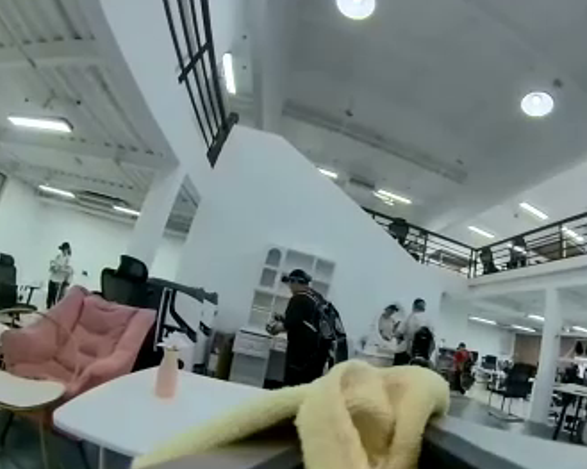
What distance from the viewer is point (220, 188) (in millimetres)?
4117

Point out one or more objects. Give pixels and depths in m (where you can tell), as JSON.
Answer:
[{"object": "small bottle", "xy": [166, 370], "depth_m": 0.703}, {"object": "pink armchair", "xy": [79, 345]}]

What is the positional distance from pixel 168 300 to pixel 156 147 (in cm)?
160.8

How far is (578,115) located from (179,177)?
22.786ft

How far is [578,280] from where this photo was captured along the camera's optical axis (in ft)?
8.788

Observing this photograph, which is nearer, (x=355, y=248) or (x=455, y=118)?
(x=355, y=248)

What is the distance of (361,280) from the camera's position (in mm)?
3891

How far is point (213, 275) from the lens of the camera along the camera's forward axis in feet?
12.099

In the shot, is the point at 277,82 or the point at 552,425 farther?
the point at 277,82

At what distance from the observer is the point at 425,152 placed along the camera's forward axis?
6820 millimetres

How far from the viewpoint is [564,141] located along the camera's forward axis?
3.907m

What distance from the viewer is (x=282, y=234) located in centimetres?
392.3

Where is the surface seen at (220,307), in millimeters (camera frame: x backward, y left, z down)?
(-3548, 980, 921)

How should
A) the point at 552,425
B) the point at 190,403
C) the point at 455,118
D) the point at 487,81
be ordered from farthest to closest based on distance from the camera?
the point at 455,118 → the point at 487,81 → the point at 552,425 → the point at 190,403

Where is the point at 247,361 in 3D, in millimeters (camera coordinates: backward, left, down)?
(-2972, 591, 1419)

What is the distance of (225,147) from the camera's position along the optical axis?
4.350 metres

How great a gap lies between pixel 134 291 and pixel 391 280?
3383 mm

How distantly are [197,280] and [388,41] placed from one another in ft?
17.488
